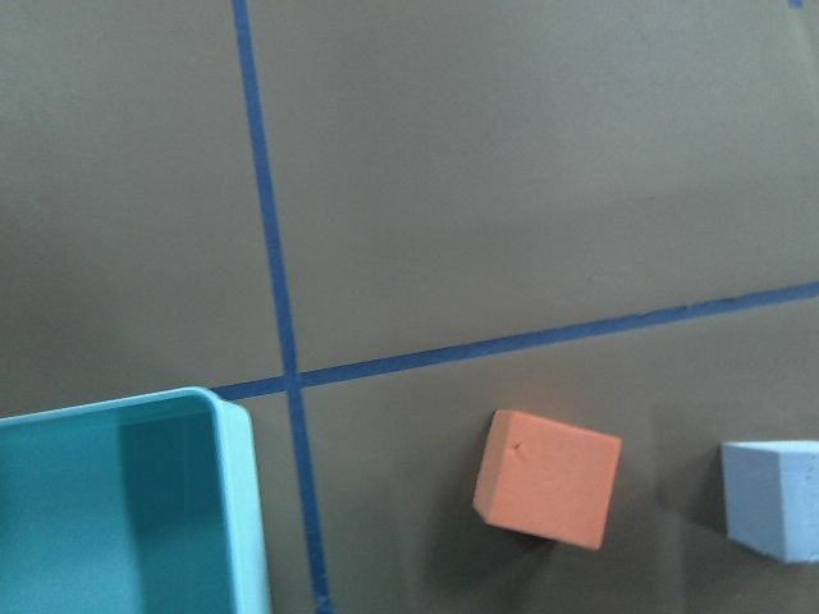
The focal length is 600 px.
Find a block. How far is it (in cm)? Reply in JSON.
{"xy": [547, 470], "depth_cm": 29.0}
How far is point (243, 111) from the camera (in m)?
0.343
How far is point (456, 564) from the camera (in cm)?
33.4
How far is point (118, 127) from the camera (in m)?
0.337
